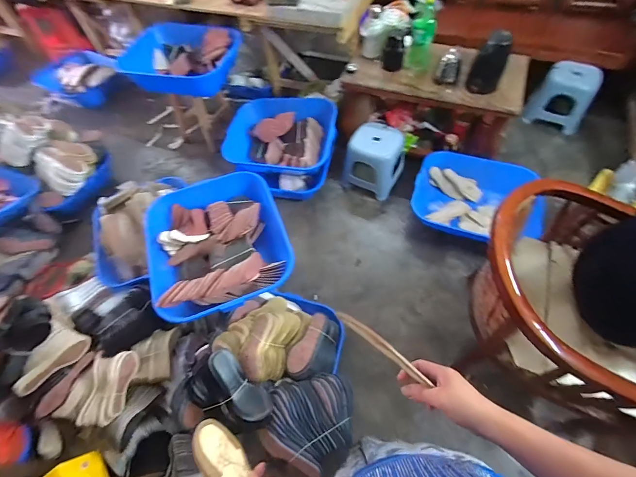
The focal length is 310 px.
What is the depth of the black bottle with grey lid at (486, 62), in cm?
142.2
